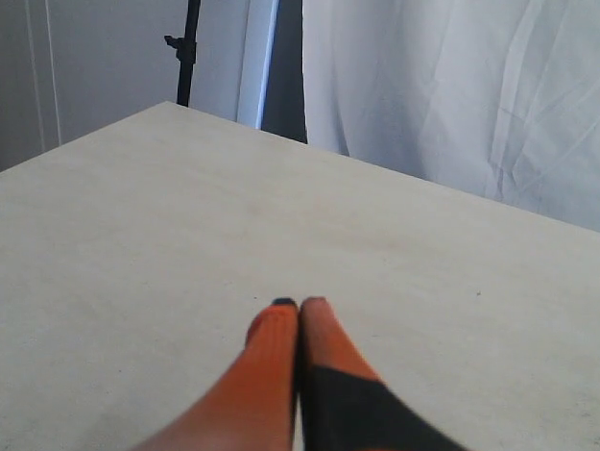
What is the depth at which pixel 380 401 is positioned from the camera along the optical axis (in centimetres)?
7.5

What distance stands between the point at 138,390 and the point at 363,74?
0.595m

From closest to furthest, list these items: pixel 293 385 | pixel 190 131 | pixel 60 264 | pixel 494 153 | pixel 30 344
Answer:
pixel 293 385 < pixel 30 344 < pixel 60 264 < pixel 190 131 < pixel 494 153

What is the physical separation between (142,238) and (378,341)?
0.215 meters

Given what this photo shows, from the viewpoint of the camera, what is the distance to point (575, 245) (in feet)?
1.849

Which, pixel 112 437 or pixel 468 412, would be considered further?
pixel 468 412

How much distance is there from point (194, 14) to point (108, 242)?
45.5 centimetres

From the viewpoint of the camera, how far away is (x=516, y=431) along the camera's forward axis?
319 mm

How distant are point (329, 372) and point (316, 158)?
559 mm

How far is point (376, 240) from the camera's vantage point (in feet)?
1.581

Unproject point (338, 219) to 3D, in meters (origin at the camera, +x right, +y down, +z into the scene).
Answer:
(0.041, -0.006, 0.502)

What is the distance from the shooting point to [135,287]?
0.357 meters

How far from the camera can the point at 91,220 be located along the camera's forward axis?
0.415 m

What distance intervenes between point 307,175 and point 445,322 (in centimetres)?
25.6

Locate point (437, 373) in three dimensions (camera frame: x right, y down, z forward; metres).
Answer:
(0.098, 0.106, 0.346)

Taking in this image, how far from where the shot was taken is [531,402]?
1.124 ft

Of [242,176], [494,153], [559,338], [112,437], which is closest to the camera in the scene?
[112,437]

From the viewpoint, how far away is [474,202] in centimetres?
61.1

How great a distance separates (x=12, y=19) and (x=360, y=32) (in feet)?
2.778

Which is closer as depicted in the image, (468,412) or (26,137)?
(468,412)

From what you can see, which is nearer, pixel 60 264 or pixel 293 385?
pixel 293 385

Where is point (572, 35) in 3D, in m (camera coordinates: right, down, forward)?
(0.344, -0.240, 0.595)

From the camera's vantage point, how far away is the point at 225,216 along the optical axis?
18.21 inches
